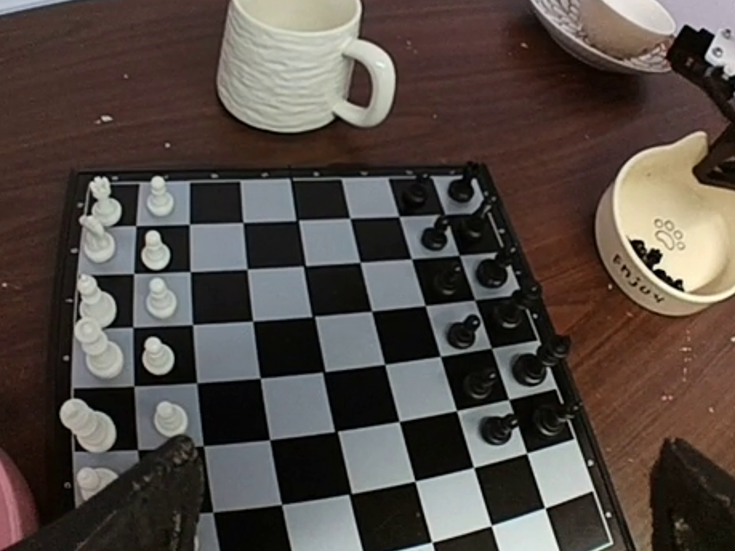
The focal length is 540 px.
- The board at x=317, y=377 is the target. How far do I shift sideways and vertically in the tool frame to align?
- Left by 5.5cm; down by 10.1cm.
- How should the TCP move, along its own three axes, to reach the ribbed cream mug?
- Left by 8.5cm; up by 4.0cm; forward by 26.6cm.
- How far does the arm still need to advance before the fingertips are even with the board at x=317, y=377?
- 13.2cm.
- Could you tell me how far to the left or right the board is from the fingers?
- Left by 5.5cm.
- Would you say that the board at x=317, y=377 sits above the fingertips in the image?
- Yes.
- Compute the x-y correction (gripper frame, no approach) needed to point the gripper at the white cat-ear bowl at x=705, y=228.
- Right by 22.4cm; down by 9.9cm.
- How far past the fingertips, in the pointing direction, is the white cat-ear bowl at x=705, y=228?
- 28.7cm.
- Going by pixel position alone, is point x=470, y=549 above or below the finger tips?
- Below.
